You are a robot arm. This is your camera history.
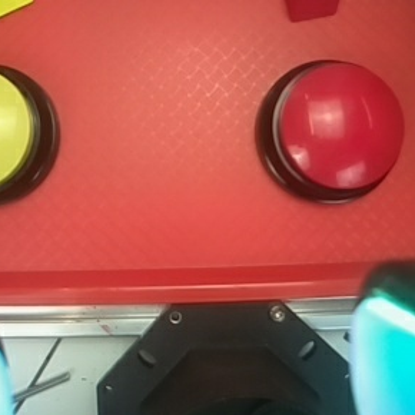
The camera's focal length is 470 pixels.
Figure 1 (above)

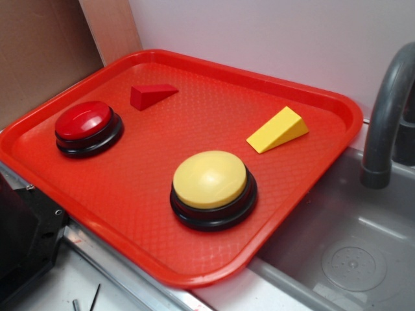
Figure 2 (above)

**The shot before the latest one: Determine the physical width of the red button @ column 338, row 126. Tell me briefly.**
Around 0.077 m, I'd say.

